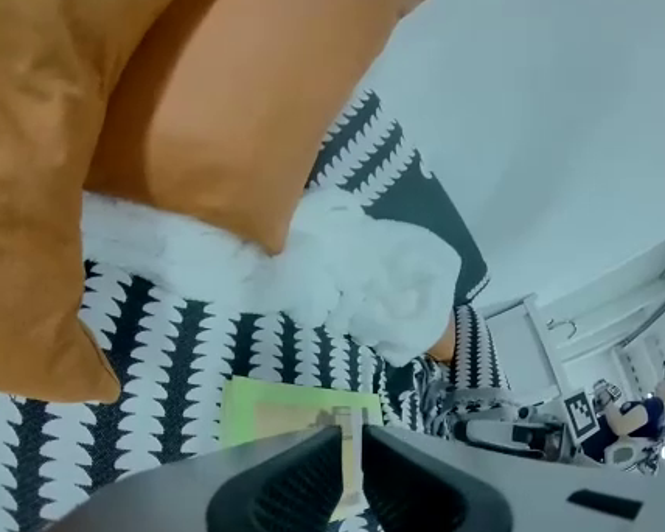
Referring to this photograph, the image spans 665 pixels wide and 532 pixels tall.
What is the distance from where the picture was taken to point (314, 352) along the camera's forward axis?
13.39 inches

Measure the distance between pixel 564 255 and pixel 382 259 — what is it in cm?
90.0

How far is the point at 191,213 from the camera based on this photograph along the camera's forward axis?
0.215 m

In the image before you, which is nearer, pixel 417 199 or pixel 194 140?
pixel 194 140

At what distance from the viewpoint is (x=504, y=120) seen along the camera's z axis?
412 mm

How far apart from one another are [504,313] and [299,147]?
122.6cm

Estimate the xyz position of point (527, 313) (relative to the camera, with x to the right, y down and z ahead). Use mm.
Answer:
(943, 196, 911)

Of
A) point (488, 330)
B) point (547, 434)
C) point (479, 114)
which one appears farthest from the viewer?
point (488, 330)

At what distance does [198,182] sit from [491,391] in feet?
2.546

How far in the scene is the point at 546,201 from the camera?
55.4 cm

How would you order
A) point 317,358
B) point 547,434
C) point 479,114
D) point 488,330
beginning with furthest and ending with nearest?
point 488,330 > point 479,114 > point 317,358 > point 547,434

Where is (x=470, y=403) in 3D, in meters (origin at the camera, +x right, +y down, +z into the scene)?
(0.390, 0.380, 0.526)

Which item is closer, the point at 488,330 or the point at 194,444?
the point at 194,444

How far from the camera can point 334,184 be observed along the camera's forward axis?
40.8cm

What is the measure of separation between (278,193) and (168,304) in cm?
17.2

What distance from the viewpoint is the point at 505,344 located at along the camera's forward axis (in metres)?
0.912

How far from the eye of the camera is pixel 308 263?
33.9 centimetres

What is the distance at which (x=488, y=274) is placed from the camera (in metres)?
0.718

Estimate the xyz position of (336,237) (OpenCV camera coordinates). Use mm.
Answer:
(6, -48, 398)

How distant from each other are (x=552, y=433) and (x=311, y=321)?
0.369 metres

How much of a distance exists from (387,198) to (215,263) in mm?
326

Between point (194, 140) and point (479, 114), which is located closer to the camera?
point (194, 140)

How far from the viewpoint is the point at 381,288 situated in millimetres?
443
